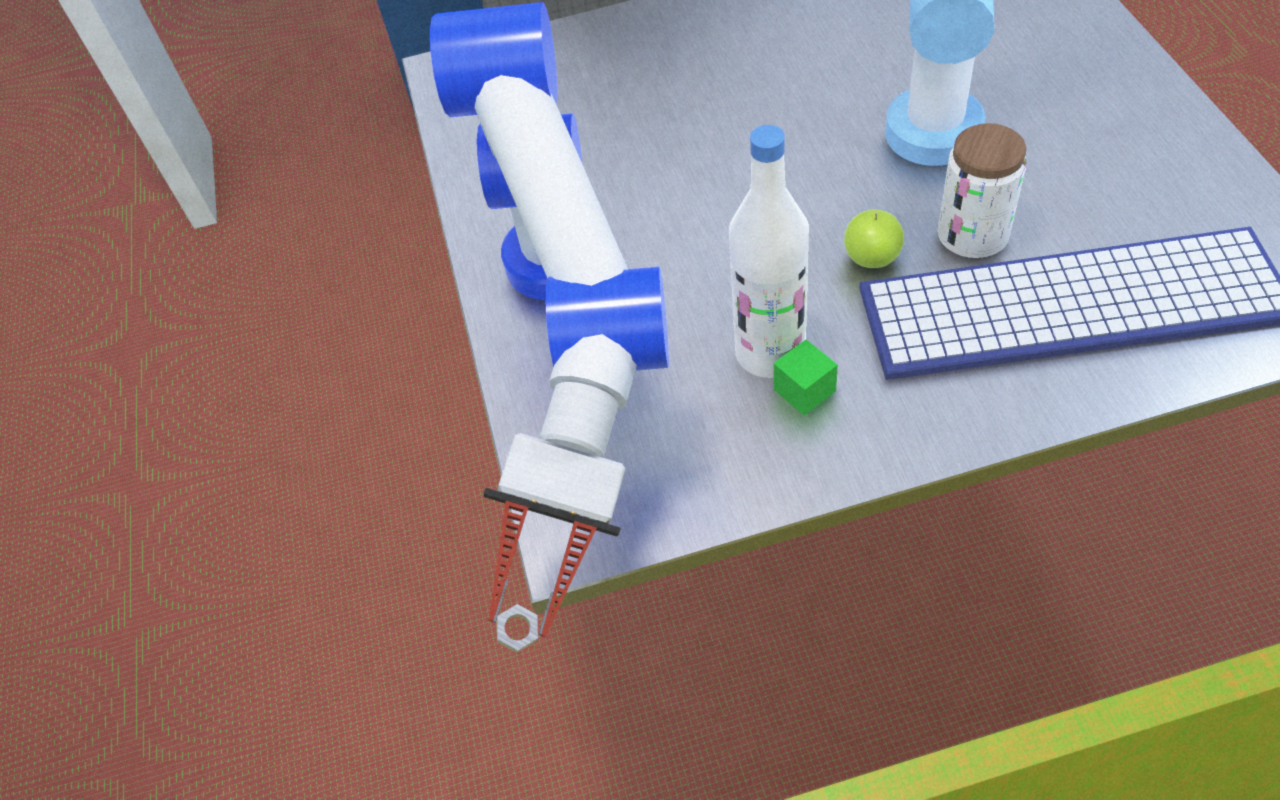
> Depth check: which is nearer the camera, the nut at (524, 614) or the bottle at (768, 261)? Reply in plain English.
It's the nut.
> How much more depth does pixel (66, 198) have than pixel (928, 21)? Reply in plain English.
About 139 cm further away.
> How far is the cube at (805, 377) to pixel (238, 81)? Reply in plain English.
About 216 cm, straight-line.
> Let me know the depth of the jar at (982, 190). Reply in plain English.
It's roughly 118 cm from the lens.
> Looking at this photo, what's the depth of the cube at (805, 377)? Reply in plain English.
About 114 cm.
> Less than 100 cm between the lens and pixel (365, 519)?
no
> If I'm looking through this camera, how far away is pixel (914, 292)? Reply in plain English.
Approximately 123 cm.
